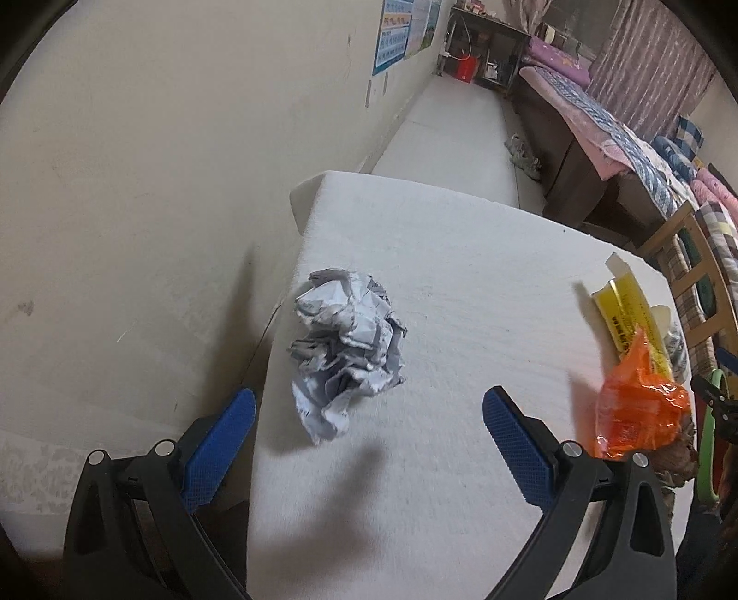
Which is further into the scene, the spot at pixel [156, 343] or the crumpled white paper ball @ [348, 342]?
(A) the crumpled white paper ball @ [348, 342] (B) the spot at pixel [156, 343]
Answer: (B)
Does the white table @ [461, 259] fall at a range of less than 0.5 metres from the camera?
(A) No (B) Yes
Answer: (B)
What's the camera's distance to the spot at pixel [445, 234]?
(A) 0.22 metres (B) 0.14 metres
Answer: (A)
